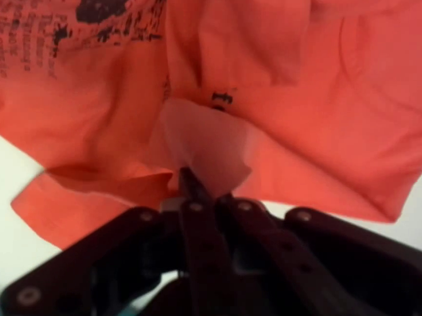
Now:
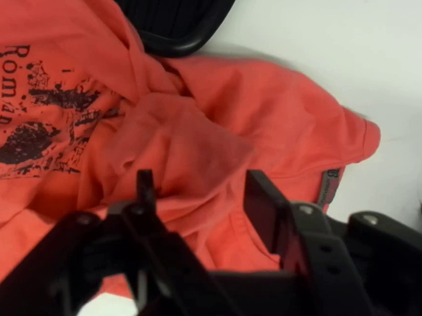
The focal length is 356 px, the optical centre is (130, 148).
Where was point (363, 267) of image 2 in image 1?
on the gripper
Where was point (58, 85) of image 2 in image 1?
out of view
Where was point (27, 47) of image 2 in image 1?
out of view
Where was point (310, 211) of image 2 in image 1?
on the gripper
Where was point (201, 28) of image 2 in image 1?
out of view
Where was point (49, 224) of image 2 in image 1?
[141, 99]
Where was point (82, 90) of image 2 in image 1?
out of view
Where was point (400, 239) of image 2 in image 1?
on the gripper
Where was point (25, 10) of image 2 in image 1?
out of view
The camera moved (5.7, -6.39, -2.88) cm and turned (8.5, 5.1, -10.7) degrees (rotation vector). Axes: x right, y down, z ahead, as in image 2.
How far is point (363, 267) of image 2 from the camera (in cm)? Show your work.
In image 1: it moves with the camera, so can't triangulate
Estimated depth ≈ 11.5 cm
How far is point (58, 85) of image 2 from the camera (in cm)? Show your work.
In image 1: out of view, so can't triangulate
Estimated depth ≈ 30.2 cm
